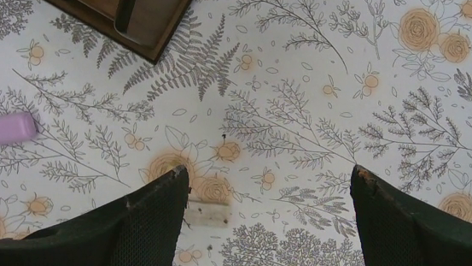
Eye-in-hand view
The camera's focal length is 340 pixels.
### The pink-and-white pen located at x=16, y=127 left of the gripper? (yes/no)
yes

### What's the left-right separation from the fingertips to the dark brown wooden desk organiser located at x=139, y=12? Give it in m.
0.08 m left

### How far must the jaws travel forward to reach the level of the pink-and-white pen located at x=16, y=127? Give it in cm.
about 9 cm

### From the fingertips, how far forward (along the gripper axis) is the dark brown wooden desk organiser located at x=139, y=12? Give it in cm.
about 11 cm

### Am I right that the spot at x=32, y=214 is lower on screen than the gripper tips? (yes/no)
yes

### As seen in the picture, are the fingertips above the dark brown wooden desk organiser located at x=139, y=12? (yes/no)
no

